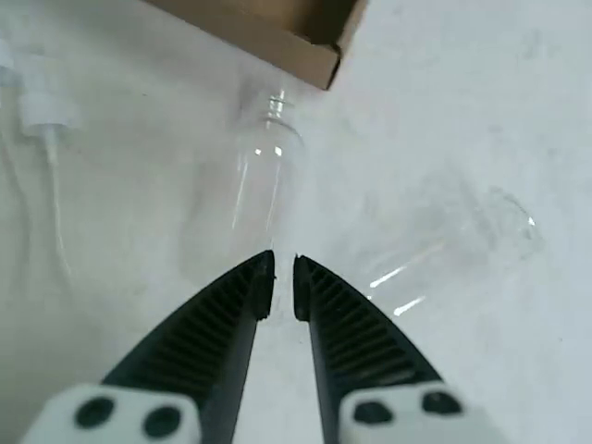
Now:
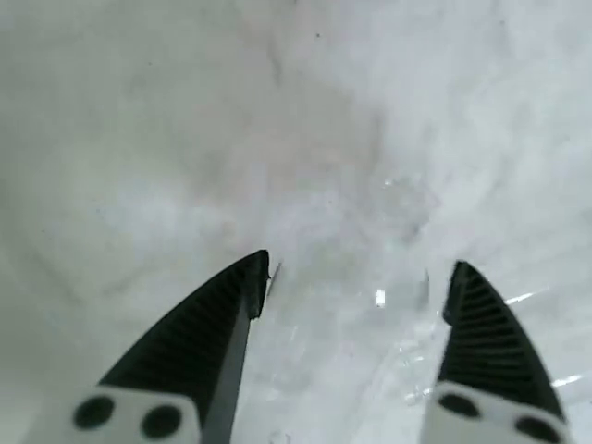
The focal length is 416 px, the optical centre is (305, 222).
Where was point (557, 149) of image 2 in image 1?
[396, 184]
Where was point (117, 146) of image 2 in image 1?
[139, 200]
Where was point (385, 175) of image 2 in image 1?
[302, 206]
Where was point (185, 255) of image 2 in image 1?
[178, 269]
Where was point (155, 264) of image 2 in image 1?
[158, 277]
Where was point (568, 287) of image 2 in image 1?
[428, 269]
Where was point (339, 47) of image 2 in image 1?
[268, 139]
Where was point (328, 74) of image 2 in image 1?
[264, 152]
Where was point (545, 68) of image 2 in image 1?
[378, 143]
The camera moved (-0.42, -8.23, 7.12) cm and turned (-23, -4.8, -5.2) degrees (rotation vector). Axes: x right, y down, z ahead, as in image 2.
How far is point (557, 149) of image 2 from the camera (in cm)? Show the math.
Same point in image 1: (396, 184)
Lens distortion: small
Corrected for the turn = (396, 184) rotated by (23, 4.8, 5.2) degrees = (460, 8)
Shift in y = 8 - 149 = -141 px
Pixels from centre = 8 - 222 = -214 px
Depth = (focal length × move down - pixels from centre × move ahead) / shift = (416 × (-8.23) - (-214) × 7.12) / (-141) = (-3423.68 - (-1523.68)) / (-141) = -1900 / (-141) = 13.5 cm
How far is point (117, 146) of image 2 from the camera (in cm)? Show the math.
Same point in image 1: (139, 200)
Lens distortion: small
Corrected for the turn = (139, 200) rotated by (23, 4.8, 5.2) degrees = (173, 7)
Shift in y = 7 - 146 = -139 px
Pixels from centre = 7 - 222 = -215 px
Depth = (focal length × move down - pixels from centre × move ahead) / shift = (416 × (-8.23) - (-215) × 7.12) / (-139) = (-3423.68 - (-1530.8)) / (-139) = -1892.88 / (-139) = 13.6 cm
